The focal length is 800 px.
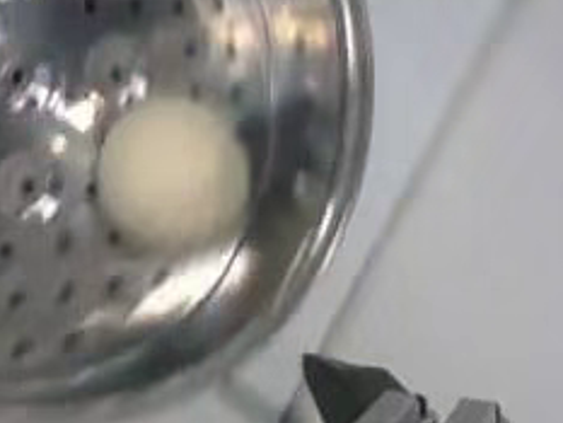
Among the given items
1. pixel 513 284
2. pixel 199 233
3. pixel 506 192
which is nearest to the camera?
pixel 199 233

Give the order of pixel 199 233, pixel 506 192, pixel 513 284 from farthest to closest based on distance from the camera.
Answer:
pixel 506 192
pixel 513 284
pixel 199 233

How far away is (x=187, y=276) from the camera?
361 mm

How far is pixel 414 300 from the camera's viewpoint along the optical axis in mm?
600

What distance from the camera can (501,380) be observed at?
50.4 cm

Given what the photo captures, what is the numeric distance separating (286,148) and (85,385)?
0.141 metres

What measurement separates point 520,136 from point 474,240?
0.111m

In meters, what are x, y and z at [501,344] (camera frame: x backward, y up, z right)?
(-0.524, -0.081, 0.129)

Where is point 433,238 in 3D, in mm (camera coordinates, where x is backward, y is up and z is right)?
(-642, -20, 111)

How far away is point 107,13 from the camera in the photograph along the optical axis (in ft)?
1.235

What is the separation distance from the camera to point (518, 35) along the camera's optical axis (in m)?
0.753

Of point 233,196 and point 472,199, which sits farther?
point 472,199

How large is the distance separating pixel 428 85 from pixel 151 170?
1.310 ft

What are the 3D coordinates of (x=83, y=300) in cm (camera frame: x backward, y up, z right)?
(-36.0, -4.2, -9.2)

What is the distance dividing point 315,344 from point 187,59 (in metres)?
0.285

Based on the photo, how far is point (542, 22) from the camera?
0.769m

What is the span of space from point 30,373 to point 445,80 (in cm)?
46.8

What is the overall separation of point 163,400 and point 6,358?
8.2cm

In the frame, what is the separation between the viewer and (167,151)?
34.5 centimetres

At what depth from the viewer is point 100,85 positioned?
37.0 centimetres

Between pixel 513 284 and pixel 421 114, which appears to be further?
pixel 421 114

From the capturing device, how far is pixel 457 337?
54.8 cm

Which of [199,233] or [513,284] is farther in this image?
[513,284]
